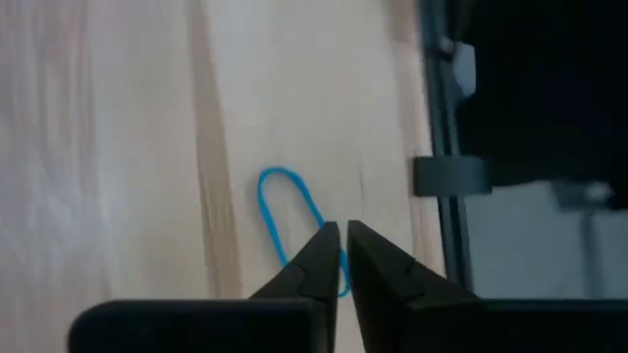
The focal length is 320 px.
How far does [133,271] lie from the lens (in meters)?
0.148

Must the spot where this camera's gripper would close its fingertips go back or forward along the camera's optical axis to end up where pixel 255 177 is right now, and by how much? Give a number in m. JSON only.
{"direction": "forward", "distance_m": 0.060}

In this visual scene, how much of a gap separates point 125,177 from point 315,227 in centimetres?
9.8

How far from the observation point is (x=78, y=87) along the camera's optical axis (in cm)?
14.6

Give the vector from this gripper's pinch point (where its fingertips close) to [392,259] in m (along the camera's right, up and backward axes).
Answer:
(0.008, 0.000, 0.034)

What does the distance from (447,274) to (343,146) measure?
106 millimetres

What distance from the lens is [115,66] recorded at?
0.499 feet

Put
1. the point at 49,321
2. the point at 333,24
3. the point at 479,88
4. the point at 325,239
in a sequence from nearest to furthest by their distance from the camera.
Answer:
the point at 325,239 < the point at 49,321 < the point at 333,24 < the point at 479,88

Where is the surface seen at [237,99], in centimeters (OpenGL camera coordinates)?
(-4.2, 4.3, -16.9)

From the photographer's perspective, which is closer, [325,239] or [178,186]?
[325,239]

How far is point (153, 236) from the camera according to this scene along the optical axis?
0.152 m

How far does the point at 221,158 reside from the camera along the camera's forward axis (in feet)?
0.539

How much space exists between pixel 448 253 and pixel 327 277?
162mm

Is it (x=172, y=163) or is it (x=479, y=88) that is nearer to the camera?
(x=172, y=163)

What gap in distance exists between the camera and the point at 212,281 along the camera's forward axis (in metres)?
0.158

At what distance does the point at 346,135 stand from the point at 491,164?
109 millimetres

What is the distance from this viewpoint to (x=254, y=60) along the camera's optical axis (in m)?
0.174

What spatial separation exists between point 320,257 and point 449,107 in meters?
0.177

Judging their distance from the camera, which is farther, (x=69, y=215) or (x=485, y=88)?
(x=485, y=88)

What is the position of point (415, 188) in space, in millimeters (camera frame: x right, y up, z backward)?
(62, -6, -197)

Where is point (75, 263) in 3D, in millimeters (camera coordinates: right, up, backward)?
(-108, -38, -141)

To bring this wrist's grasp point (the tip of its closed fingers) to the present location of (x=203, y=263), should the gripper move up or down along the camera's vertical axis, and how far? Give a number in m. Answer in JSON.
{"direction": "down", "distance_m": 0.023}

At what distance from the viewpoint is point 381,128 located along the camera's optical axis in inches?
7.70

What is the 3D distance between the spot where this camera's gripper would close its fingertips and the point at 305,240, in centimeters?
6.9

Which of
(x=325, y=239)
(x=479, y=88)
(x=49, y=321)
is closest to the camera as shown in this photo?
(x=325, y=239)

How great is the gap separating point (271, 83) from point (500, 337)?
0.536 feet

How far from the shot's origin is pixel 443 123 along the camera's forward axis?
21.1 cm
